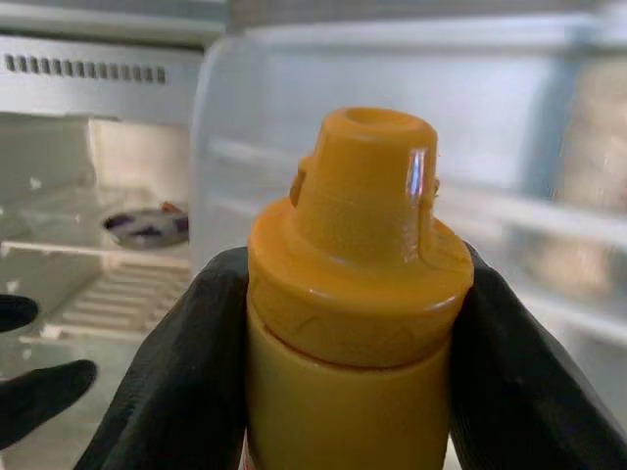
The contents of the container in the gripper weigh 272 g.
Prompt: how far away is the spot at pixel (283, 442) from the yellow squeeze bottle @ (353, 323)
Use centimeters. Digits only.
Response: 2.7

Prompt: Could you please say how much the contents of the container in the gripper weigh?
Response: The contents of the container weigh 272 g.

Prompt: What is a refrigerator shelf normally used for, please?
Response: It is normally used for holding food and drinks while they are kept cold.

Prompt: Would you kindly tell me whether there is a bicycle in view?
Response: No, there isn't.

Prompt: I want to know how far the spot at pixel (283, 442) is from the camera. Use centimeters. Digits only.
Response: 6.6

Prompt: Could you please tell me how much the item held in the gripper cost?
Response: Sorry, the photo can't show that.

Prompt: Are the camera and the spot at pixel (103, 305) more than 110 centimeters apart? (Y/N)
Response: N

